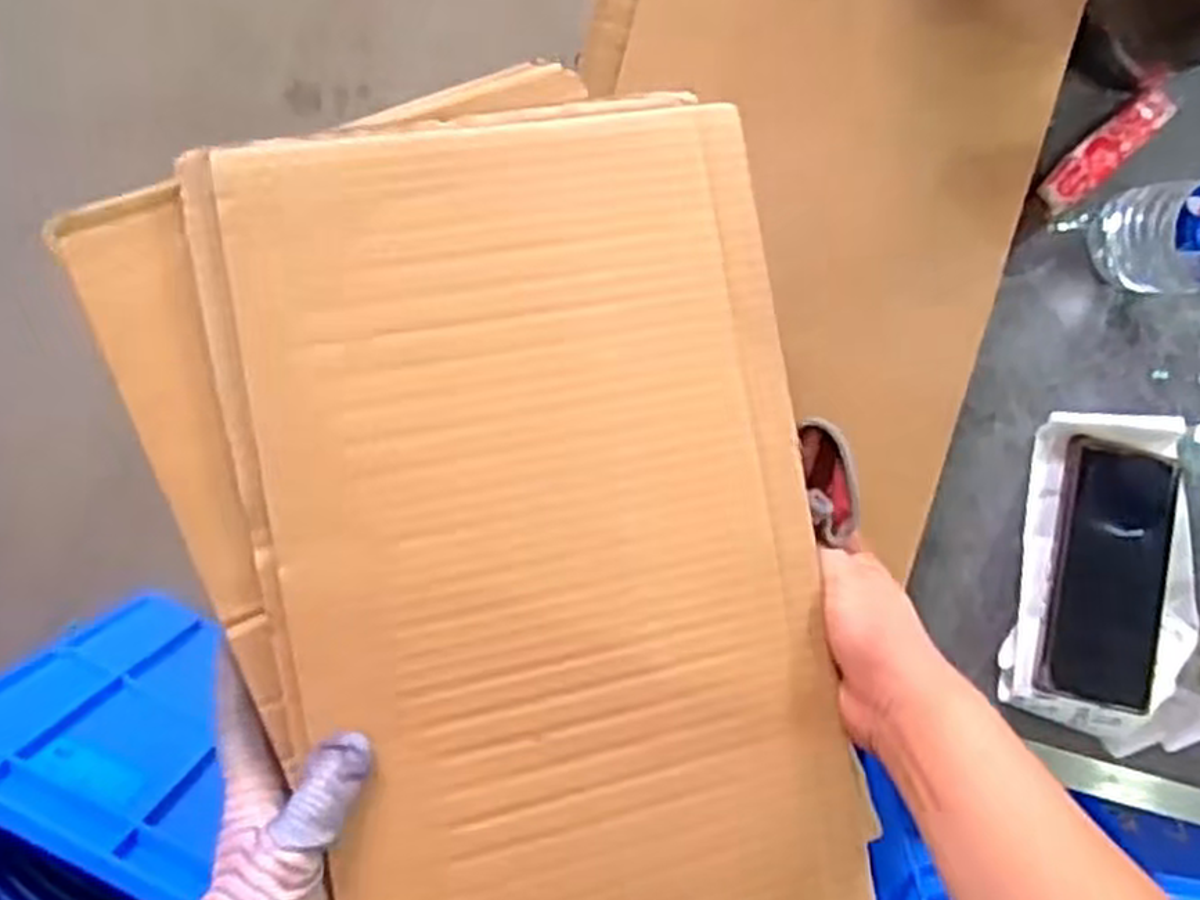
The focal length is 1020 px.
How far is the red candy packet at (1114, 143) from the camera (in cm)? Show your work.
Endpoints: (1042, 207), (1170, 94)
True size ≈ 10.6 cm
Size in the image = √((1170 - 1042)² + (207 - 94)²) = 171 px
Distance = focal length × true size / size in the image = 1020 × 10.6 / 171 = 63.2 cm
